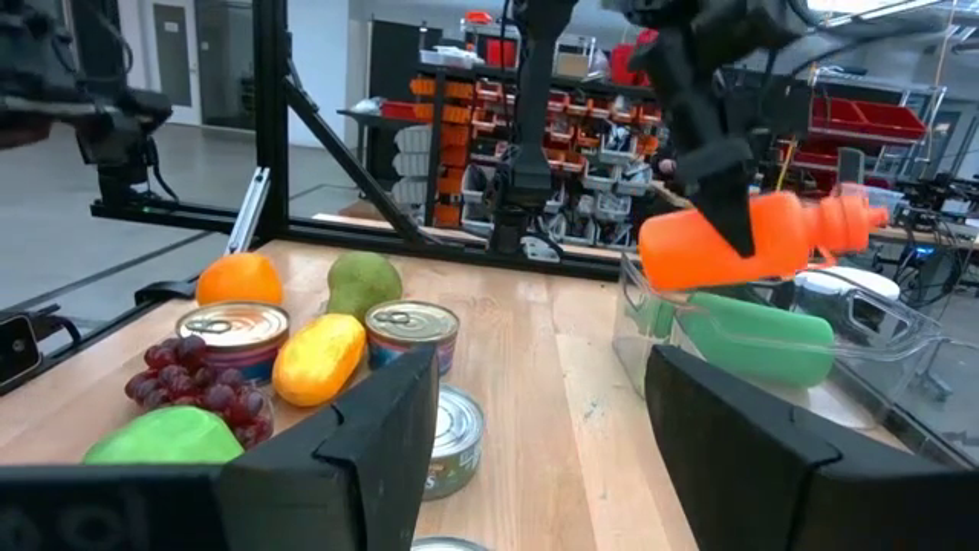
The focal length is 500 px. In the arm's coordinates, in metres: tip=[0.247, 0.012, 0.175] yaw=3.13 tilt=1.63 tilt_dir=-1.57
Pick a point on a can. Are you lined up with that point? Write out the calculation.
Can: pixel (406, 323)
Going straight down, the gripper lands: below the image
Gap right in the image ≈ -0.074 m
Gap up in the image ≈ 0.312 m
Image right, in the arm's axes = (cos(yaw), sin(yaw)) = (cos(3.13), sin(3.13)) = (-1.000, 0.012)
Image up, in the arm's axes = (-sin(yaw), cos(yaw)) = (-0.012, -1.000)
Move = gap right * image right + gap up * image up = -0.074 * (-1.000, 0.012) + 0.312 * (-0.012, -1.000) = (0.070, -0.313) m
New position = tip + move = (0.247, 0.012) + (0.070, -0.313) = (0.317, -0.301) m
Distance to move = sqrt(0.070^2 + (-0.313)^2) = 0.321 m
Lined up (within 0.02 m)? 0.321 >= 0.02, so no
